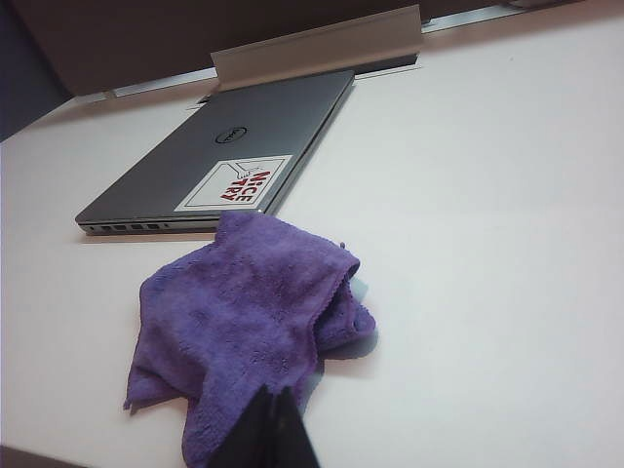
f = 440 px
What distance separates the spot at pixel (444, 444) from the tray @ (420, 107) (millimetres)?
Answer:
not visible
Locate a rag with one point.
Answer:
(245, 312)
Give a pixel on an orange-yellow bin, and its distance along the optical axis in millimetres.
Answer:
no orange-yellow bin in view
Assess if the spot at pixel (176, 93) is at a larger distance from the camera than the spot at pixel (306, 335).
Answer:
yes
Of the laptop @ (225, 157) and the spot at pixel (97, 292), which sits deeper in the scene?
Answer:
the laptop @ (225, 157)
